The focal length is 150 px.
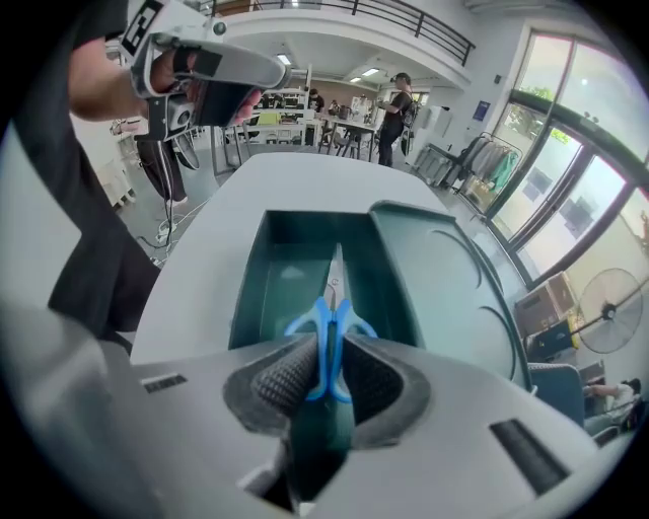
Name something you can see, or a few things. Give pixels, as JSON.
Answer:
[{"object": "box", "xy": [264, 285]}, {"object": "scissors", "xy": [329, 323]}]

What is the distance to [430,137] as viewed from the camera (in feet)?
9.298

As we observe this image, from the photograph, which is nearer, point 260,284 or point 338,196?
point 260,284

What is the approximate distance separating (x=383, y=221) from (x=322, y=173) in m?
0.283

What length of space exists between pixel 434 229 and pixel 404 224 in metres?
0.046

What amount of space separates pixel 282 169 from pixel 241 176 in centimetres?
10.5

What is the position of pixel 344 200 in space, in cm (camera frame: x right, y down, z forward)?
(2.8, -11.9, 30.3)

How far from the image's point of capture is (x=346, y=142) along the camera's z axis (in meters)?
1.936

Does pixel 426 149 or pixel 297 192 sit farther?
pixel 426 149

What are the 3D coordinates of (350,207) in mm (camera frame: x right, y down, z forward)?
(38, -99, 290)

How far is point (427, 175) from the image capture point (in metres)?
2.973

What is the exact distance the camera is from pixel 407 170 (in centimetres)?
324.0

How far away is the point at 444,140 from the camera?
8.903 feet

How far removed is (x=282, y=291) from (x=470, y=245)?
0.248 meters

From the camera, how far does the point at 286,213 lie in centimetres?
17.2

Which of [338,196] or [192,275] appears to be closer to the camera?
[192,275]

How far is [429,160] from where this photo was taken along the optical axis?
9.445ft

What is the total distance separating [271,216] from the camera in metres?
0.172
